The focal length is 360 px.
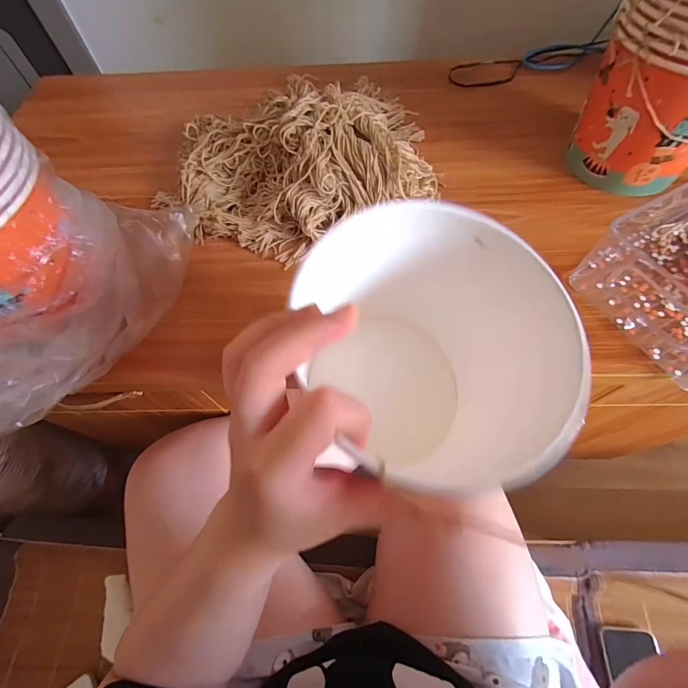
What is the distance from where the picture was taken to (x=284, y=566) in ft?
1.52

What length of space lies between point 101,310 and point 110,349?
0.119ft

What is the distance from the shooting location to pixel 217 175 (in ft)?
1.42

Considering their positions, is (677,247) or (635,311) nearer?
(635,311)

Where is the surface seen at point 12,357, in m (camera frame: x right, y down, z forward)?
(-0.281, 0.011, 0.301)

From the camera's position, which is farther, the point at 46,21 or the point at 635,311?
the point at 46,21

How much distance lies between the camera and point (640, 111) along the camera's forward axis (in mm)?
351

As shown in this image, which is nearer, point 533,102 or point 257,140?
point 257,140

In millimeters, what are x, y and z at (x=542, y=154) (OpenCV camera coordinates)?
(264, -252, 472)

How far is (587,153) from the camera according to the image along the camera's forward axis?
1.369 feet

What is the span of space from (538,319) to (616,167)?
0.32 metres

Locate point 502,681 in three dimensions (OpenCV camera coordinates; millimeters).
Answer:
(161, 341, 360)

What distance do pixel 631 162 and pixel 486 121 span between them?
20.0cm

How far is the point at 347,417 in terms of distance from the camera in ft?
0.50

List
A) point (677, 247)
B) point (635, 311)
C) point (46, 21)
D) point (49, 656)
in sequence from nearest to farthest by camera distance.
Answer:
1. point (635, 311)
2. point (677, 247)
3. point (49, 656)
4. point (46, 21)

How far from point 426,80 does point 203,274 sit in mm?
449

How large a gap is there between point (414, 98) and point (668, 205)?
0.35 metres

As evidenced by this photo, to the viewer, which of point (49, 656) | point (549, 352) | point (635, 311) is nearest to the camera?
point (549, 352)

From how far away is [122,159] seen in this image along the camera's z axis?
1.677 feet

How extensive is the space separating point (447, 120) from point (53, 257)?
507mm

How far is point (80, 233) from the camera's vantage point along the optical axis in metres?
0.31

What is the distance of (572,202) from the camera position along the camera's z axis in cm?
42.3

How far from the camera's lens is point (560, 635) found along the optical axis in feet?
1.54
